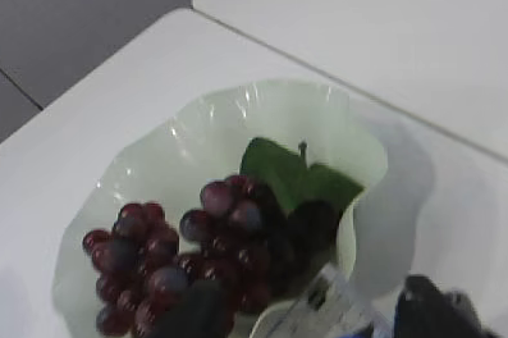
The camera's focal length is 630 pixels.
Prompt: Can you confirm whether the grape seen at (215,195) is narrower than 42 millimeters? Reply YES or NO.
Response: YES

Prompt: If the plate seen at (196,149) had to go to where the grape seen at (215,195) is, what would the move be in the camera's left/right, up/down and forward/back directions? Report lengths in mm. Roughly is fine. Use signs: + is left and up and forward.
Response: (-35, -27, -138)

